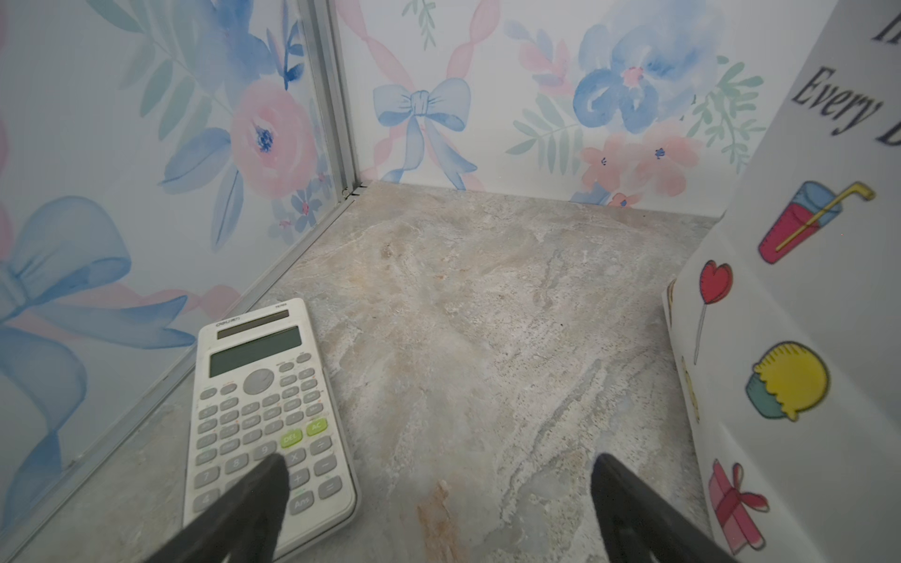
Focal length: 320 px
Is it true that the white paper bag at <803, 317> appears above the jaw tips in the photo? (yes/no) Yes.
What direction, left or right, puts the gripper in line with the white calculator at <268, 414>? It's left for the white calculator at <268, 414>.
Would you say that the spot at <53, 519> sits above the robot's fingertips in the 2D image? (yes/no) No.
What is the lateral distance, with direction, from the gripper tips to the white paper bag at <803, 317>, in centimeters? My estimate is 13.8 centimeters to the right.
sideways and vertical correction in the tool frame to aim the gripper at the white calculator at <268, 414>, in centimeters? Move the gripper 10.4 centimeters to the left and 6.2 centimeters down.
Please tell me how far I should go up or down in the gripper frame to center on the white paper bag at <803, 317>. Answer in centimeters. The up/down offset of the white paper bag at <803, 317> from the tool axis, in the gripper's frame, is 2.4 centimeters up.
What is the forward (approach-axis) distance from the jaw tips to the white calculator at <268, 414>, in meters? 0.079 meters along the approach axis.
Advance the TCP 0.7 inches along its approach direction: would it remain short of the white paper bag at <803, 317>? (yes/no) yes
